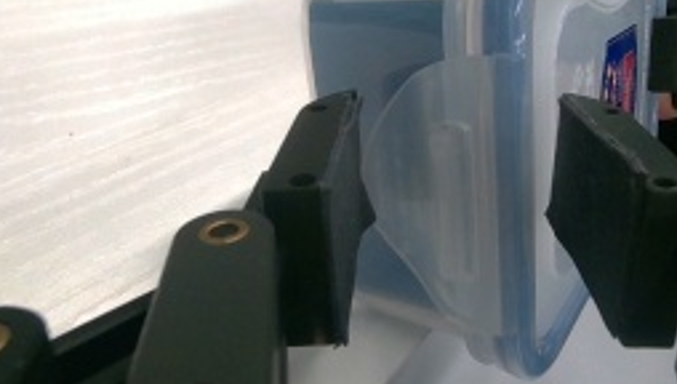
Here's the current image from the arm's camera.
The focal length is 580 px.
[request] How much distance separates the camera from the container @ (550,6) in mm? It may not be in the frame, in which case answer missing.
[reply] 115 mm
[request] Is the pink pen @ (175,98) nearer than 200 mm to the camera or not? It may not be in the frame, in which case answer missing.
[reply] missing
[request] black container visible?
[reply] no
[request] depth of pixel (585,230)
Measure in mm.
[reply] 92 mm
